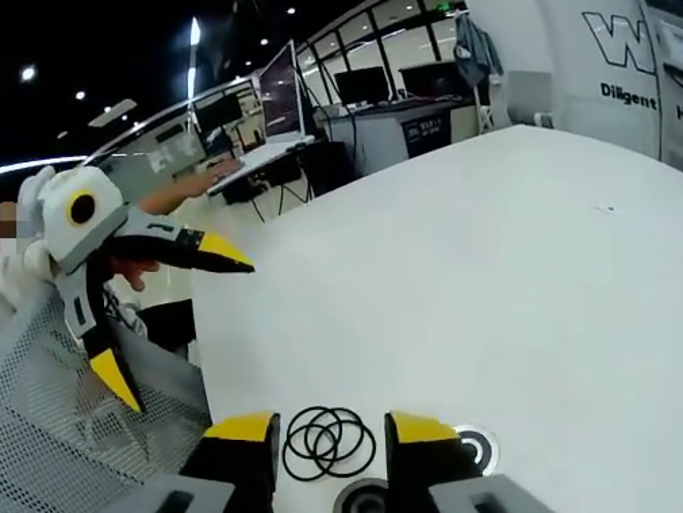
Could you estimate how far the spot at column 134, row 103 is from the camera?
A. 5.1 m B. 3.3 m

B

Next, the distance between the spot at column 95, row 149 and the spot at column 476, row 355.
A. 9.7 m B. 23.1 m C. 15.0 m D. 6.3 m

D

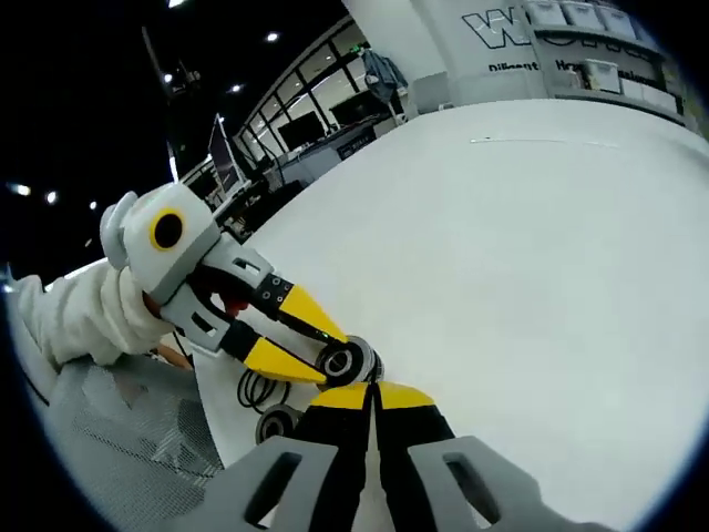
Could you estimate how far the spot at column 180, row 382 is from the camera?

0.2 m

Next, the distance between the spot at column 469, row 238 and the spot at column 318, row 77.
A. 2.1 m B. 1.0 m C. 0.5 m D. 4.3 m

D

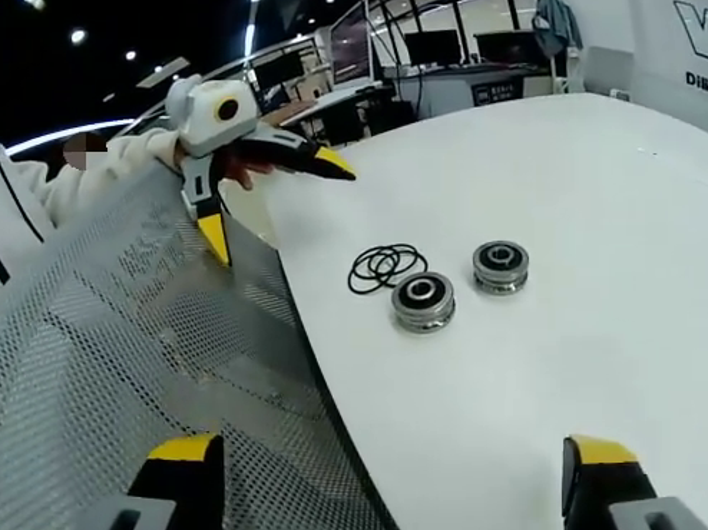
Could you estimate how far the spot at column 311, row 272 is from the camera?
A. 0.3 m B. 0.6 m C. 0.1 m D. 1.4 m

A

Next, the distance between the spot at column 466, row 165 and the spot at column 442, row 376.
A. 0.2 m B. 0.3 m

B

